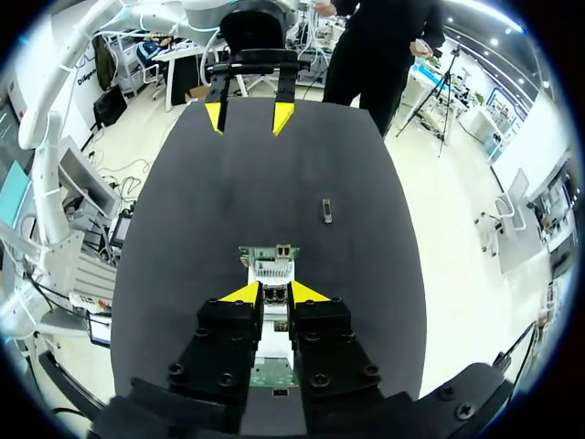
What's the depth to the spot at (448, 213)?
(A) 30.2 inches
(B) 17.2 inches
(C) 53.0 inches
Answer:
(C) 53.0 inches
What depth would a depth sensor at the camera report for the spot at (271, 70)?
(A) 4.9 inches
(B) 7.8 inches
(C) 3.1 inches
Answer:
(B) 7.8 inches
Give me the depth of the spot at (340, 101).
(A) 24.9 inches
(B) 35.7 inches
(C) 17.4 inches
(D) 12.1 inches
Answer:
(B) 35.7 inches
